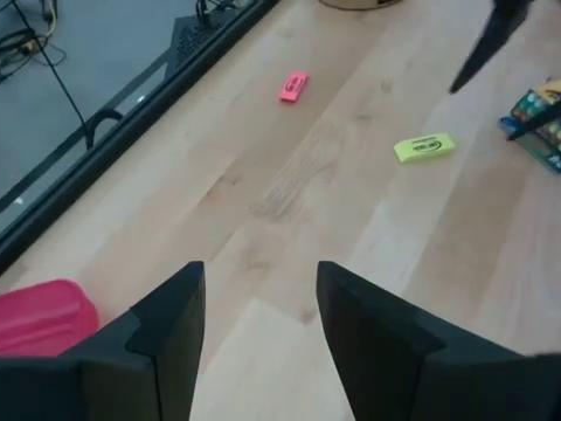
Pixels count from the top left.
### After applying np.flipud to the image, which would appear higher, the yellow eraser located at [427, 146] or the pink eraser located at [297, 81]?
A) the yellow eraser
B) the pink eraser
A

### If the camera were centred on the yellow eraser located at [427, 146] and should pan to centre the pink eraser located at [297, 81], which pan direction would be an error, right or left?
A) right
B) left
A

### Viewing this image upside down (turned, not mirrored), which side of the yellow eraser located at [427, 146] is the pink eraser located at [297, 81] on, left or right?
A) left
B) right
B

